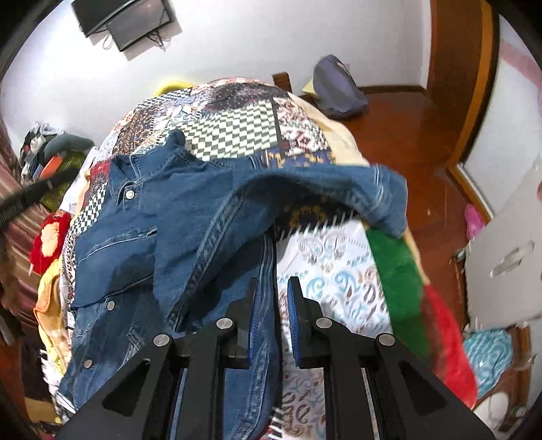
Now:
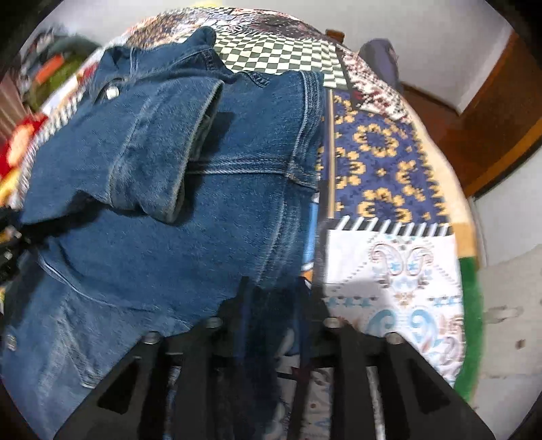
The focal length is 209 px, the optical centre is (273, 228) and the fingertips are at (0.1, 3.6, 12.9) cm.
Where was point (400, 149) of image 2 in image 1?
[317, 172]
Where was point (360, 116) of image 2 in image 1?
[286, 162]
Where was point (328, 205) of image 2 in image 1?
[273, 230]
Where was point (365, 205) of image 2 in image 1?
[293, 220]
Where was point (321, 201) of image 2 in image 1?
[268, 229]
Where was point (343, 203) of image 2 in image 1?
[280, 224]
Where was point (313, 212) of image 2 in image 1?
[265, 237]
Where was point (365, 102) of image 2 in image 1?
[290, 148]
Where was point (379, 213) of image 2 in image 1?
[302, 221]
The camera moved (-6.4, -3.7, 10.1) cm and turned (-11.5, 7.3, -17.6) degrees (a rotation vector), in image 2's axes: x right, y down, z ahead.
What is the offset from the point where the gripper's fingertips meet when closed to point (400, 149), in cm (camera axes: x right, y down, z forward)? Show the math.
Match in image 1: (317, 172)
Lens distortion: too large to triangulate
Depth ≈ 15.6 cm
Right of the camera ≈ 11.8 cm
Down from the camera ≈ -7.4 cm
From the fingertips = (right, down, depth) - fingertips = (11.8, -7.4, 15.6) - (0.1, 3.6, 12.9) = (11.7, -11.0, 2.7) cm
Between the fingers? no
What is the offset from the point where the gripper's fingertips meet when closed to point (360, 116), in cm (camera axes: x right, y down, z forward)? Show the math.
Match in image 1: (286, 162)
Lens distortion: too large to triangulate
Depth ≈ 17.1 cm
Right of the camera ≈ 8.5 cm
Down from the camera ≈ -11.1 cm
From the fingertips = (right, down, depth) - fingertips = (8.5, -11.1, 17.1) - (0.1, 3.6, 12.9) = (8.4, -14.7, 4.2) cm
Between the fingers? no
